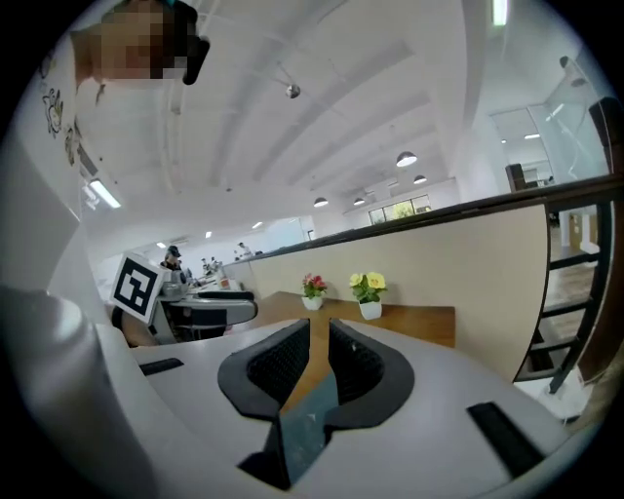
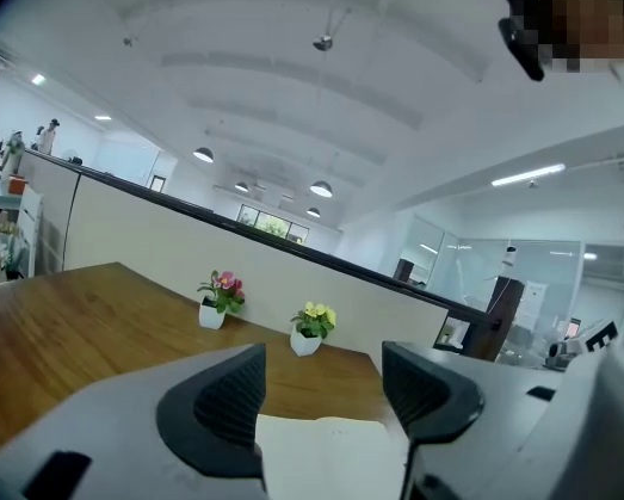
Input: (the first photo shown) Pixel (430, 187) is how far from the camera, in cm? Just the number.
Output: 409
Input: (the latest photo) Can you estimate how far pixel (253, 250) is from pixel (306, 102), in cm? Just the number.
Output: 363
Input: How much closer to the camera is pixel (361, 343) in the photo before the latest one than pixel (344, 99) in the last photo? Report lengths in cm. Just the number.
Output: 253
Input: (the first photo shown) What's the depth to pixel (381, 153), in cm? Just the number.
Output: 399
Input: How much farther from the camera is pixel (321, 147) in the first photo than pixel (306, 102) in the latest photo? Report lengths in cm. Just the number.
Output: 72
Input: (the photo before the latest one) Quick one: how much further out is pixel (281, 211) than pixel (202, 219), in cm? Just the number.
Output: 114
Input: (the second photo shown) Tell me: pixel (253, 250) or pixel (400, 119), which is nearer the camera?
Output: pixel (253, 250)
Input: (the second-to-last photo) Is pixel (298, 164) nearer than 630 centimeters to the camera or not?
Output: yes
